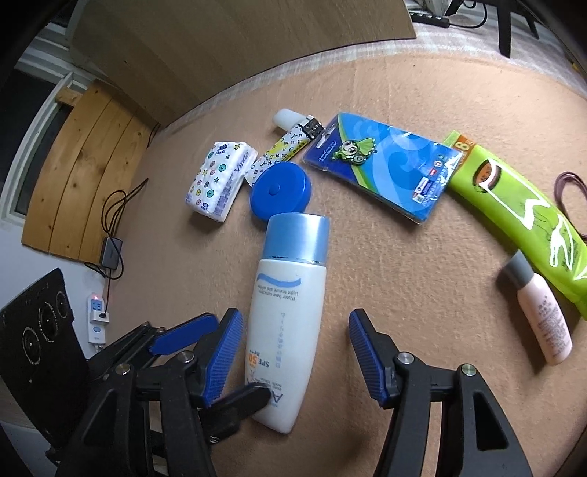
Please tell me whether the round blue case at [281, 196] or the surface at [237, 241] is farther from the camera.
The surface at [237, 241]
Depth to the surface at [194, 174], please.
10.8 inches
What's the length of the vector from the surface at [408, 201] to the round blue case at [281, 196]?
3.7 inches
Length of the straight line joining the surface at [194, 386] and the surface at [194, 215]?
8.7 inches
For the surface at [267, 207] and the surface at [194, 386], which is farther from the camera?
The surface at [267, 207]
